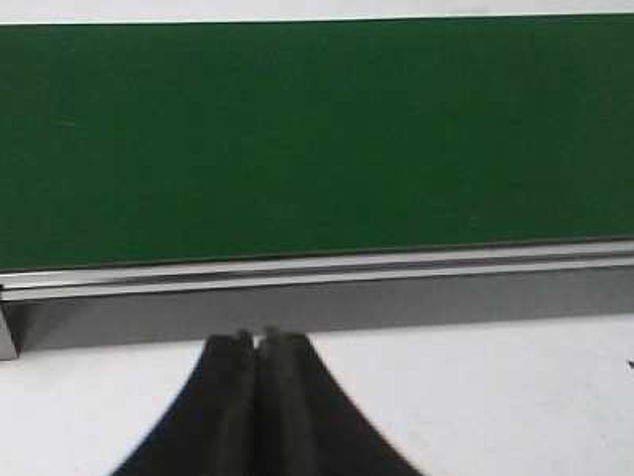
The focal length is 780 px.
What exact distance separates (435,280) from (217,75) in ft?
0.51

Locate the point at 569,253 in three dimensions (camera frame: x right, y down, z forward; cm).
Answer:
(11.0, 0.6, 35.5)

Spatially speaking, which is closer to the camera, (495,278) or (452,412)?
(452,412)

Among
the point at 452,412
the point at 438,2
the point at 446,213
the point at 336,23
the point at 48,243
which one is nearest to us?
the point at 48,243

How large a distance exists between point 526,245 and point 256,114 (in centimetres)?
13.6

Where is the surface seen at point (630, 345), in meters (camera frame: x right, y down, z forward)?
(0.155, 0.053, 0.409)

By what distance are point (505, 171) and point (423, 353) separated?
0.10 metres

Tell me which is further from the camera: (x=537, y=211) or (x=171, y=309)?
(x=171, y=309)

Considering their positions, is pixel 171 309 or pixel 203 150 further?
pixel 171 309

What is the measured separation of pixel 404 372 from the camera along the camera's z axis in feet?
1.26

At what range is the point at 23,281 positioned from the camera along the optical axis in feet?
1.02

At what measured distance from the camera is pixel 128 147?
0.35 m

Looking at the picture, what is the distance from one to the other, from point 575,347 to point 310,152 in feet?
0.54

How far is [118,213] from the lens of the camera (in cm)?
32.9

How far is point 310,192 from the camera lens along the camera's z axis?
13.74 inches

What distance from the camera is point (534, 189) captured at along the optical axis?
366 mm

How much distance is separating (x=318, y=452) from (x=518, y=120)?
335 millimetres

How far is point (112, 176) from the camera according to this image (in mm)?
341

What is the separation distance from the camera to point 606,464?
14.59 inches

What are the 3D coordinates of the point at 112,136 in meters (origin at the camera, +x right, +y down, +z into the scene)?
(-0.094, -0.047, 0.354)

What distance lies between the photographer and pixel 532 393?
0.39 meters

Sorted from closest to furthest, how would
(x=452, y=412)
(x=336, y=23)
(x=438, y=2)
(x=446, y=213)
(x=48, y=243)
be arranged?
(x=48, y=243), (x=446, y=213), (x=452, y=412), (x=336, y=23), (x=438, y=2)

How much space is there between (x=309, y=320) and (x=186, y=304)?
0.06 m
